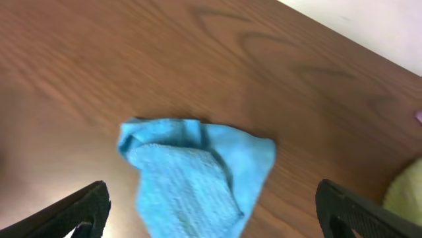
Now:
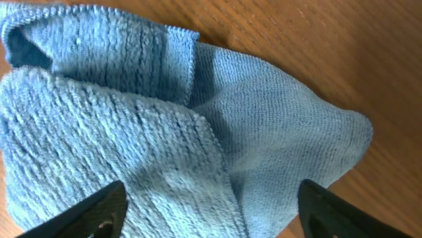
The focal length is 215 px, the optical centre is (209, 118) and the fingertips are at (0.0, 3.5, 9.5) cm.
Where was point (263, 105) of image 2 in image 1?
[231, 144]
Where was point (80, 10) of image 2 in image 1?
[155, 121]
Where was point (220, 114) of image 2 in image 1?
[215, 150]
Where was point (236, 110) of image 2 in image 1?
[221, 147]
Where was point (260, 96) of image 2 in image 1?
[229, 140]
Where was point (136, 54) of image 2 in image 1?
[174, 133]
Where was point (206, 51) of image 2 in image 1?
[203, 126]
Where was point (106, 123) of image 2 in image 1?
[177, 158]
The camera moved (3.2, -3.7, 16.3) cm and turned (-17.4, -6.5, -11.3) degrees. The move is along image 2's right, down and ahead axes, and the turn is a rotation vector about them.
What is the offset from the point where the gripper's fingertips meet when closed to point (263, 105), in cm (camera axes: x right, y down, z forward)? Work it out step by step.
Match in image 1: (231, 144)
Lens distortion: small
Without the rotation = (231, 144) rotated by (17.4, 6.5, 11.3) degrees = (257, 85)
Shift in y = 85 − 105 = -20 px
Pixels from centre = 85 − 118 = -33 px
Depth = (focal length × move down − pixels from centre × move ahead) / shift = (215 × (-3.7) − (-33) × 16.3) / (-20) = (-795.5 − (-537.9)) / (-20) = -257.6 / (-20) = 12.9 cm
Right of the camera = (x − centre x) × depth / focal length = (263 − 209) × 12.9 / 215 = 3.2 cm
Down from the camera = (y − centre y) × depth / focal length = (105 − 118) × 12.9 / 215 = -0.8 cm
Offset = (right, down, depth) − fingertips = (3.2, -0.8, 12.9) − (0.0, 3.5, 9.5) = (3.2, -4.3, 3.4) cm
Between the fingers? no
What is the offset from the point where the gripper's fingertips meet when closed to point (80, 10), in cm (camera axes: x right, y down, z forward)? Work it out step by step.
Match in image 1: (155, 121)
Lens distortion: small
Without the rotation = (155, 121) rotated by (17.4, 6.5, 11.3) degrees = (185, 46)
Shift in x = 185 − 80 = 105 px
Pixels from centre = 185 − 209 = -24 px
Depth = (focal length × move right − pixels from centre × move ahead) / shift = (215 × 3.2 − (-24) × 16.3) / 105 = (688 − (-391.2)) / 105 = 1079.2 / 105 = 10.3 cm
Right of the camera = (x − centre x) × depth / focal length = (80 − 209) × 10.3 / 215 = -6.2 cm
Down from the camera = (y − centre y) × depth / focal length = (10 − 118) × 10.3 / 215 = -5.2 cm
Offset = (right, down, depth) − fingertips = (-6.2, -5.2, 10.3) − (0.0, 3.5, 9.5) = (-6.2, -8.7, 0.8) cm
Between the fingers? no
